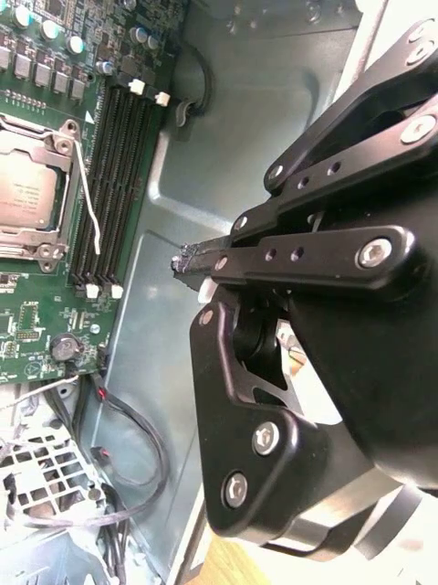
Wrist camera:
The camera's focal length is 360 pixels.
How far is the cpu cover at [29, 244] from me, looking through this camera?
~23.3 cm
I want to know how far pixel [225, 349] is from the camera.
~9.9 cm
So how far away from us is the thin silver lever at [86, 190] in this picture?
~24.5 cm
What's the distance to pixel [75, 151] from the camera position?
~23.4 cm
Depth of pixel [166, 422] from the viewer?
~26.1 cm
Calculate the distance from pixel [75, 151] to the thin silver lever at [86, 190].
~2.5 cm
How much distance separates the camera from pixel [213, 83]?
~23.3 cm
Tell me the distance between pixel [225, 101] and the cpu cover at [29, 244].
~15.6 cm
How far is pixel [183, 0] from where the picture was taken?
~24.3 cm
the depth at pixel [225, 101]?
~22.8 cm
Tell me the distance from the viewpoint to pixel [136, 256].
~29.1 cm
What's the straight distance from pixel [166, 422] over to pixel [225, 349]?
~18.3 cm
